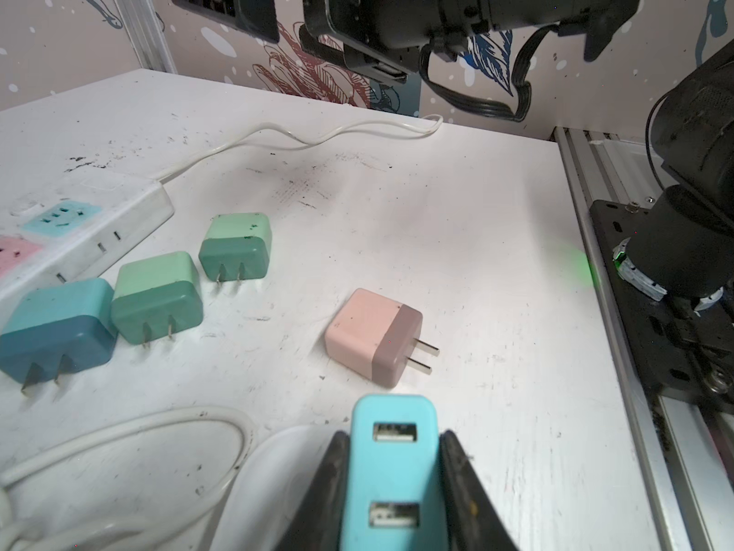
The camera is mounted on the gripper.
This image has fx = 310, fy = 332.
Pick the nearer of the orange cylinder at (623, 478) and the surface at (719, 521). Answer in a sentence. I can't answer that: there isn't an orange cylinder in the photo.
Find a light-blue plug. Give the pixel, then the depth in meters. (390, 481), 0.079 metres
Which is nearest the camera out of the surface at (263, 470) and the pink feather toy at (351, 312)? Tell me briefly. I can't see the pink feather toy here.
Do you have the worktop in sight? yes
